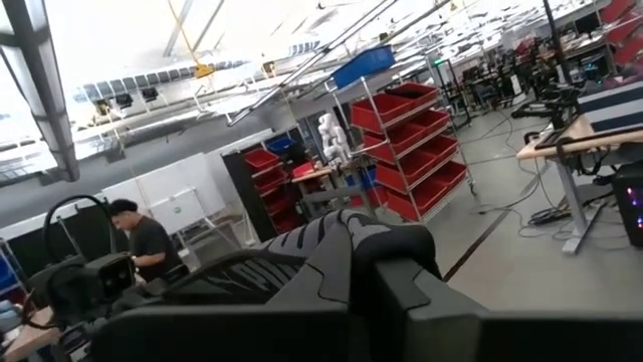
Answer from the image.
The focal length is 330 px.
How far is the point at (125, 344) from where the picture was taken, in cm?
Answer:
3.5 centimetres.
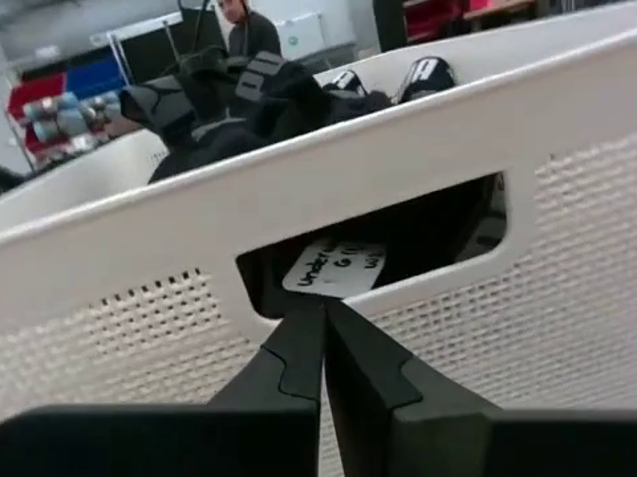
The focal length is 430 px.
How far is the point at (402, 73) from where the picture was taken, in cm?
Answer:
40.2 centimetres.
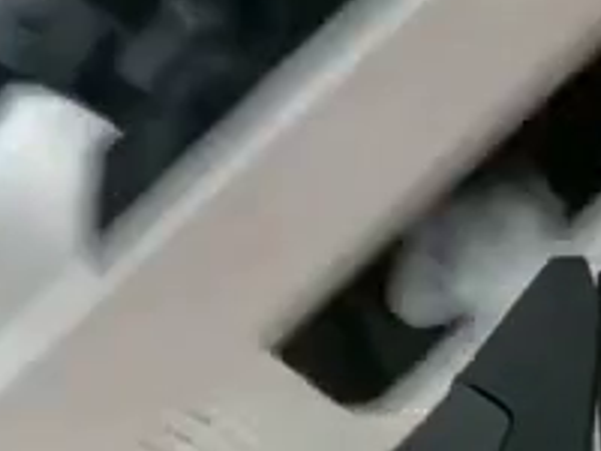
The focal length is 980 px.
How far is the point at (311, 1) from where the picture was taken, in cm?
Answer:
25.2 centimetres.
